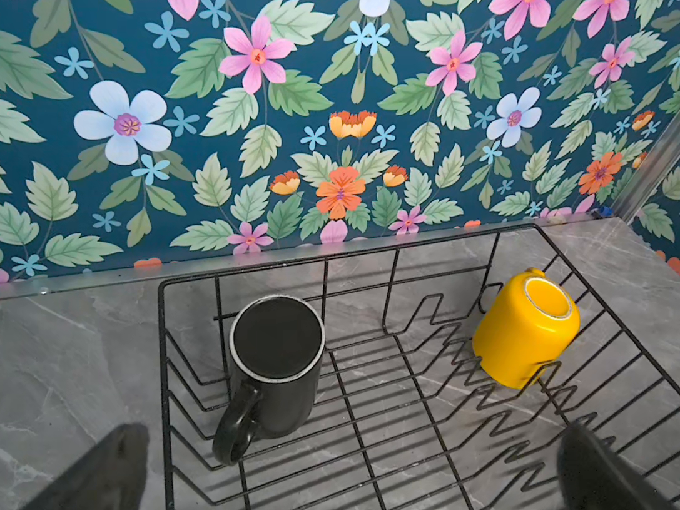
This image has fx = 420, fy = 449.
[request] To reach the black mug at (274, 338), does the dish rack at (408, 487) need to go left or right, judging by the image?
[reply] Left
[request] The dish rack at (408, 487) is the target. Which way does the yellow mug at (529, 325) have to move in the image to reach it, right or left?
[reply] Left
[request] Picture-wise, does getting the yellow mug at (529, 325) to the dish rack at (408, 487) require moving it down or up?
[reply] Down
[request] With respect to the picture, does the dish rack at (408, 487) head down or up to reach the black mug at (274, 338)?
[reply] Up
